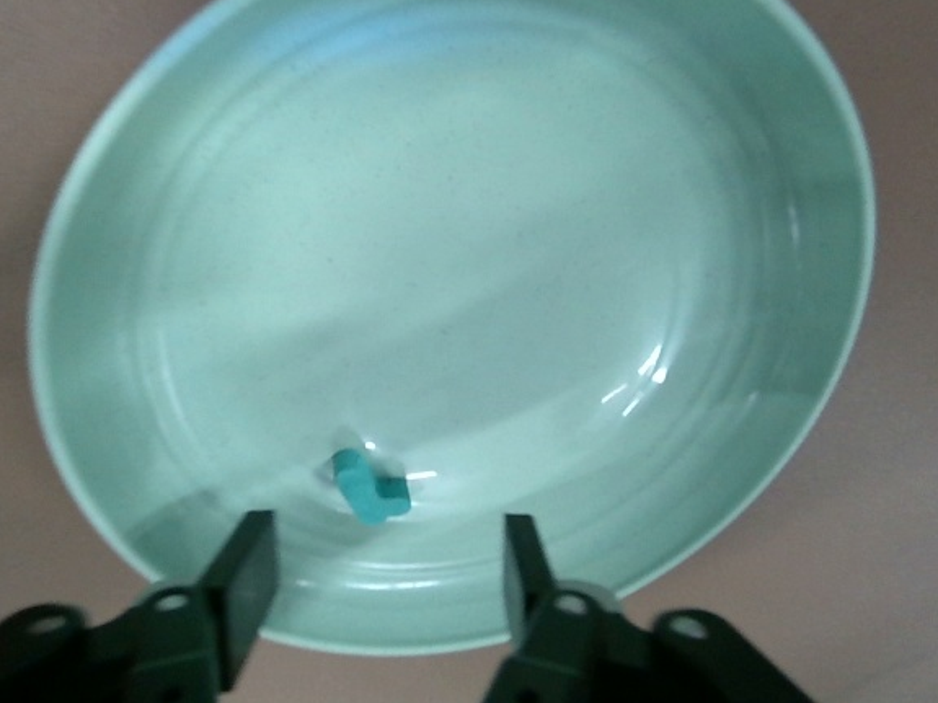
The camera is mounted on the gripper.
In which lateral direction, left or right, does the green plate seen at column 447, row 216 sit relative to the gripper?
Right

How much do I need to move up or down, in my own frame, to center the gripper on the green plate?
Up: 0.084 metres

